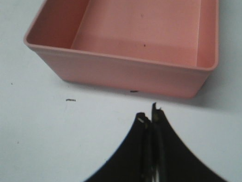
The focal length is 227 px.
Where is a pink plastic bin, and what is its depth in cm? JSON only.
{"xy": [138, 21], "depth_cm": 42.9}
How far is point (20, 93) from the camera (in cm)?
35.8
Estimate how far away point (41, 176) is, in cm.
29.8
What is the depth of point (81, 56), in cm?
27.8
